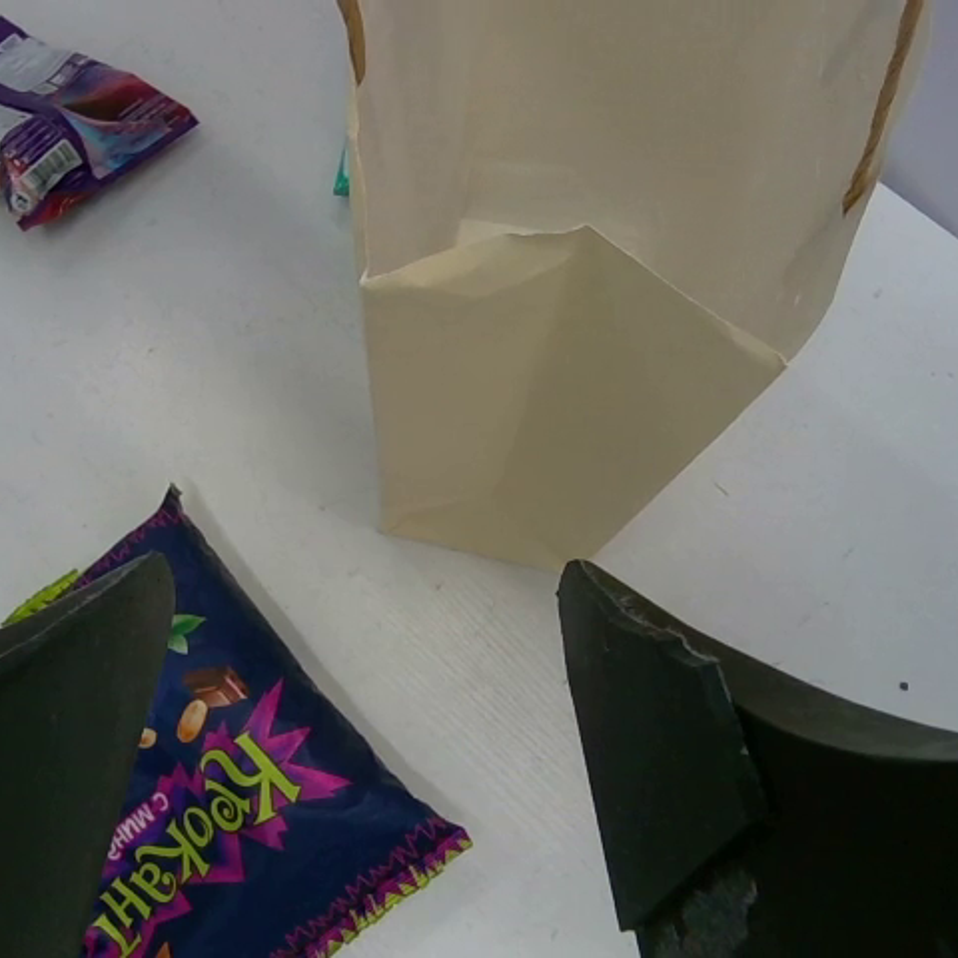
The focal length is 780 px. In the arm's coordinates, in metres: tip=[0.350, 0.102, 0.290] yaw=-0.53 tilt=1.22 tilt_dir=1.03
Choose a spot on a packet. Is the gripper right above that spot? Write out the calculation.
Packet: at (22, 118)
Going straight down, the gripper lands at: (382, 696)
Gap right in the picture ≈ -0.213 m
Gap up in the picture ≈ 0.320 m
Picture right, in the arm's axes = (cos(yaw), sin(yaw)) = (cos(-0.53), sin(-0.53)) = (0.863, -0.506)
Picture up, in the arm's axes = (-sin(yaw), cos(yaw)) = (0.506, 0.863)
Move = gap right · picture right + gap up · picture up = -0.213 · (0.863, -0.506) + 0.320 · (0.506, 0.863) = (-0.022, 0.384) m
New position = tip + move = (0.350, 0.102) + (-0.022, 0.384) = (0.328, 0.486) m
Length of the move = √((-0.022)² + 0.384²) = 0.385 m
Lined up (within 0.02 m)? 0.385 ≥ 0.02, so no
